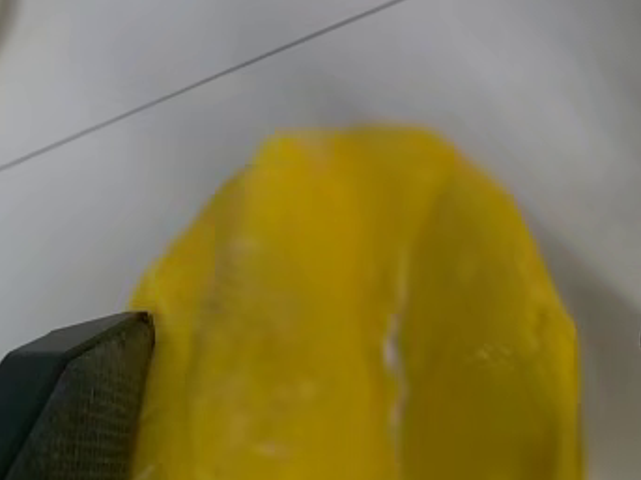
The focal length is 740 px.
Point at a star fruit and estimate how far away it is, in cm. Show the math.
Pixel: (365, 432)
Opposite edges: (141, 428), (582, 428)
Size in the image = 582 - 141 = 441 px
Physical size ≈ 5.5 cm
Depth = focal length × physical size / size in the image = 740 × 5.5 / 441 = 9.2 cm
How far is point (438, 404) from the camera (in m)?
0.090
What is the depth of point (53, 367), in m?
0.075
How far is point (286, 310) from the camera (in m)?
0.096
